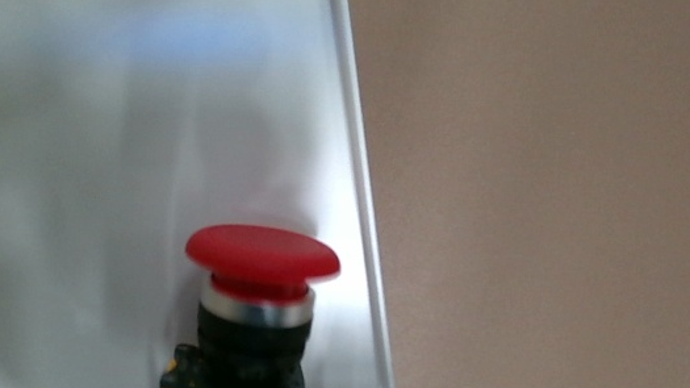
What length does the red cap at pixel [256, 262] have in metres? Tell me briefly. My estimate is 0.038 m.
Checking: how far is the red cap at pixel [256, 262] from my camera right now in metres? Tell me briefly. It's about 0.127 m away.
